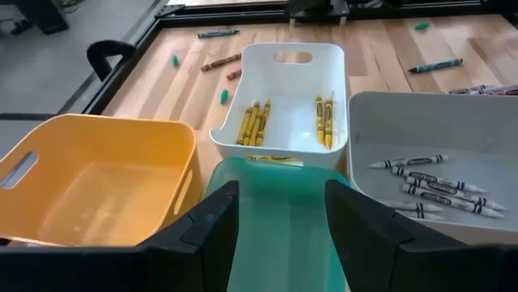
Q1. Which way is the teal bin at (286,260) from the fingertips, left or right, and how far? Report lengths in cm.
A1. 1.6 cm to the right

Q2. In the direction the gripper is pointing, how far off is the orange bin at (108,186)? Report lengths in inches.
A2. 7.8 in

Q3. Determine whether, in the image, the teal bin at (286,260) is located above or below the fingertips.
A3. Below

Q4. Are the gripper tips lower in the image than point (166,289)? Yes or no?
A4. No

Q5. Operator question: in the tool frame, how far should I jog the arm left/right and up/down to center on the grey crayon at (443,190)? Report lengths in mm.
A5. 190 mm to the right, 85 mm down

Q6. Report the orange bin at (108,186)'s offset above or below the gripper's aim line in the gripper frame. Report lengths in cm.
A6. 10.4 cm down

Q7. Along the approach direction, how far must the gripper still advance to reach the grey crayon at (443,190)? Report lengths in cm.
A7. 15.7 cm

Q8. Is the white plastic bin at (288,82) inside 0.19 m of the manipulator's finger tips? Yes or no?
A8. No

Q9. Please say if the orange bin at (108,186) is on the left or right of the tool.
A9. Left

